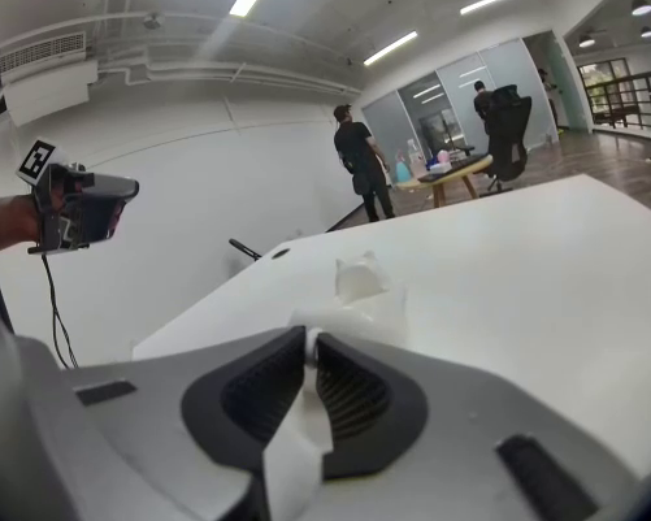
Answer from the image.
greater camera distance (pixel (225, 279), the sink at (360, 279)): pixel (225, 279)
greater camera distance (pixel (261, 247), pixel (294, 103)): pixel (294, 103)
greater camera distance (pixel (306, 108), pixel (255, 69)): pixel (306, 108)
